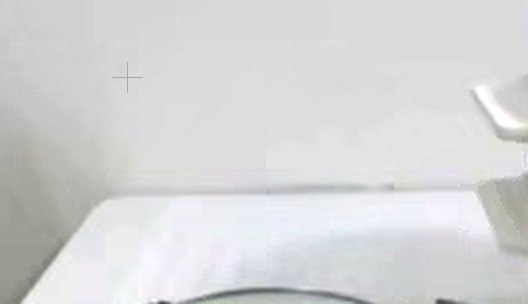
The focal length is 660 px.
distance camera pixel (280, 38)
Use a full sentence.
In this image, the depth of pixel (280, 38) is roughly 0.677 meters.
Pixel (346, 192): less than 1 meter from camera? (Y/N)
Y.
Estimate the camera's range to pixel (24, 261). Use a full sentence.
Pixel (24, 261) sits 0.789 meters from the camera.
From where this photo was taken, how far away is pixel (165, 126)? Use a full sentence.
Relative to the camera, pixel (165, 126) sits at a depth of 0.719 meters.
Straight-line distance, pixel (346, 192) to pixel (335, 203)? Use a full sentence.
A string stretched from pixel (346, 192) to pixel (335, 203) would measure 0.032 meters.
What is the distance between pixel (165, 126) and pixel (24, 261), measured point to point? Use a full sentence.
In the real scene, pixel (165, 126) and pixel (24, 261) are separated by 0.249 meters, point to point.
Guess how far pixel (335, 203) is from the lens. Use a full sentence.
The estimated depth of pixel (335, 203) from the camera is 0.694 meters.
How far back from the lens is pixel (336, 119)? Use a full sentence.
The picture puts pixel (336, 119) at a depth of 0.702 meters.
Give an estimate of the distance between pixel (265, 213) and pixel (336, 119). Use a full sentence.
The distance of pixel (265, 213) from pixel (336, 119) is about 0.126 meters.
